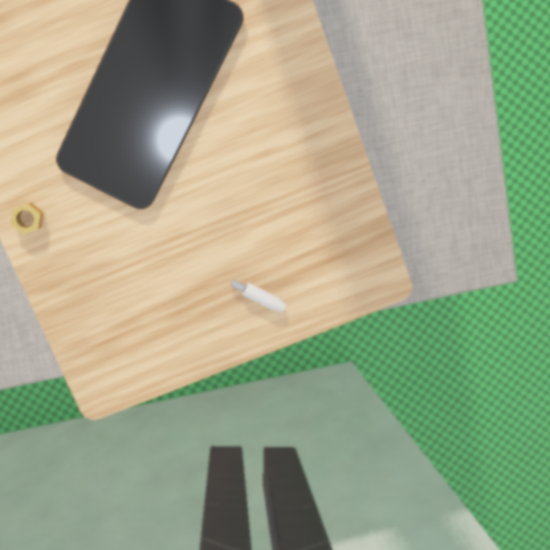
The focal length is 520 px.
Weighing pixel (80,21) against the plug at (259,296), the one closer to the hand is the plug at (259,296).
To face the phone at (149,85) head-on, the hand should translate 0.054 metres to the left and 0.121 metres up.
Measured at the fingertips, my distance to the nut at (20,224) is 0.280 metres.
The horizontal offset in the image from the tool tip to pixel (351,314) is 0.093 metres to the right.
